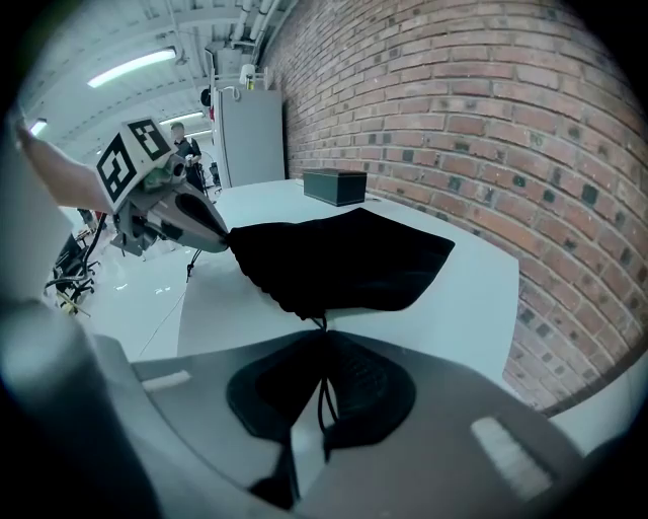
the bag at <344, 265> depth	19.5 cm
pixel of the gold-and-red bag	no gold-and-red bag in view
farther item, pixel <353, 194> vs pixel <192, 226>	pixel <353, 194>
